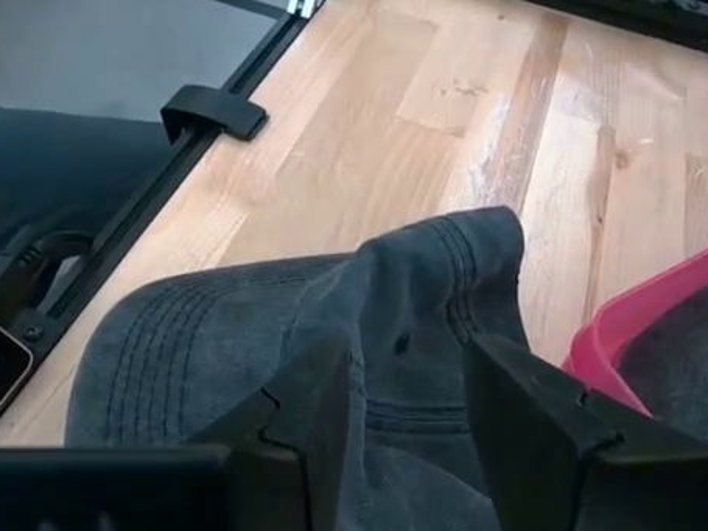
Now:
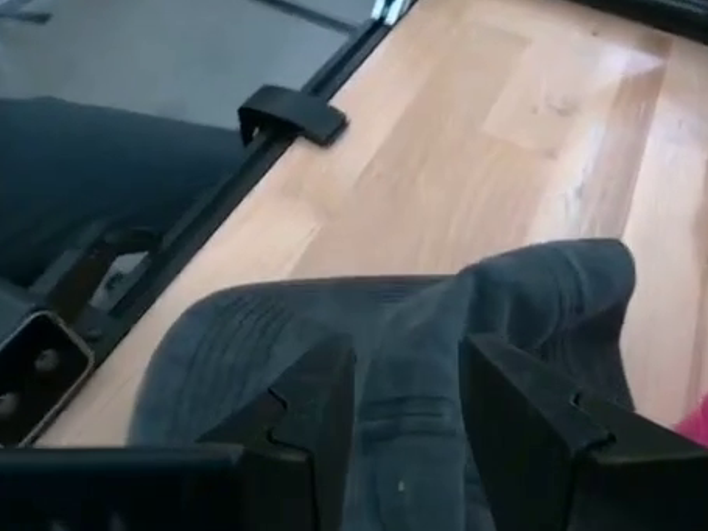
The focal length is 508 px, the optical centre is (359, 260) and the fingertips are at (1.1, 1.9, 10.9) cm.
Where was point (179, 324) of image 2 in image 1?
[110, 316]
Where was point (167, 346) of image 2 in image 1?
[99, 337]
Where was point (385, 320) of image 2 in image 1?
[299, 296]
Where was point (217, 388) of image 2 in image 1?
[148, 369]
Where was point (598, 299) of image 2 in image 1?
[490, 263]
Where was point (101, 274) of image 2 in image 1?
[38, 278]
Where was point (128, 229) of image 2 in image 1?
[57, 234]
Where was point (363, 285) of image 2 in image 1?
[283, 266]
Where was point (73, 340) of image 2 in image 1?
[13, 340]
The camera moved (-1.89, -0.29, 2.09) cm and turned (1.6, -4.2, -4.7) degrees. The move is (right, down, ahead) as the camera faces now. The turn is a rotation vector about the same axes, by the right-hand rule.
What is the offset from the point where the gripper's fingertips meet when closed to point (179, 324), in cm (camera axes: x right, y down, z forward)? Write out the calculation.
Same point in image 1: (110, 316)
Lens distortion: small
With the camera's turn undone = (110, 316) rotated by (-1.6, 4.2, 4.7) degrees = (150, 310)
Shift in x = 150 - 179 = -29 px
Pixels from centre = 150 - 359 = -209 px
Depth = (focal length × move right - pixels from centre × move ahead) / shift = (508 × (-1.89) - (-209) × 2.09) / (-29) = (-960.12 - (-436.81)) / (-29) = -523.31 / (-29) = 18.0 cm
Right of the camera = (x - centre x) × depth / focal length = (179 - 359) × 18.0 / 508 = -6.4 cm
Down from the camera = (y - centre y) × depth / focal length = (324 - 260) × 18.0 / 508 = 2.3 cm
From the fingertips = (right, down, depth) - fingertips = (-6.4, 2.3, 18.0) - (1.1, 1.9, 10.9) = (-7.5, 0.4, 7.1) cm
Is that point where the fingertips would close? no
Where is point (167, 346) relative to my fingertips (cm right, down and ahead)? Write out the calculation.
Same point in image 1: (99, 337)
Lens distortion: small
With the camera's turn undone = (99, 337) rotated by (-1.6, 4.2, 4.7) degrees = (138, 329)
Shift in x = 138 - 167 = -29 px
Pixels from centre = 138 - 359 = -221 px
Depth = (focal length × move right - pixels from centre × move ahead) / shift = (508 × (-1.89) - (-221) × 2.09) / (-29) = (-960.12 - (-461.89)) / (-29) = -498.23 / (-29) = 17.2 cm
Right of the camera = (x - centre x) × depth / focal length = (167 - 359) × 17.2 / 508 = -6.5 cm
Down from the camera = (y - centre y) × depth / focal length = (346 - 260) × 17.2 / 508 = 2.9 cm
From the fingertips = (right, down, depth) - fingertips = (-6.5, 2.9, 17.2) - (1.1, 1.9, 10.9) = (-7.6, 1.0, 6.3) cm
Is that point where the fingertips would close? no
